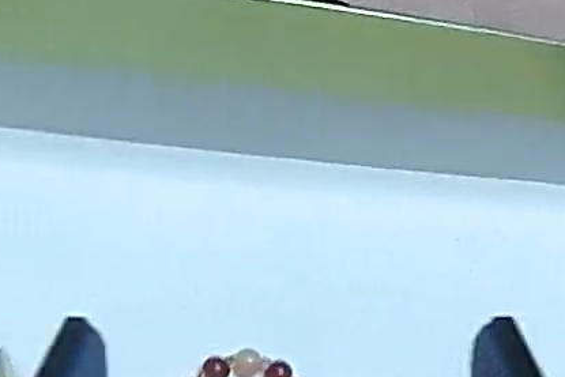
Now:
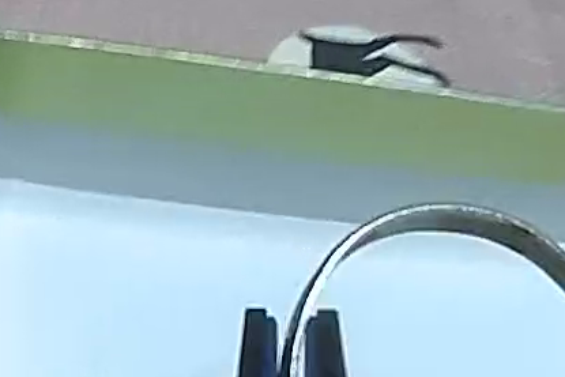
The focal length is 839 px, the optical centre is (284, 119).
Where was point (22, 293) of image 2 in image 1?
out of view
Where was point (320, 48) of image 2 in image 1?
out of view
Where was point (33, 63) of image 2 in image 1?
out of view
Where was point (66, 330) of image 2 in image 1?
out of view
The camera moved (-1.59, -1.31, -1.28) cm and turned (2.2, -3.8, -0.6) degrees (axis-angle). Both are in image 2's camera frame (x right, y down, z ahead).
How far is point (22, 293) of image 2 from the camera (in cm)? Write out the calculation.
In image 1: out of view, so can't triangulate
Depth: about 24.9 cm
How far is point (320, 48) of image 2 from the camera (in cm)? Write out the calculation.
In image 1: out of view, so can't triangulate
Depth: about 34.8 cm
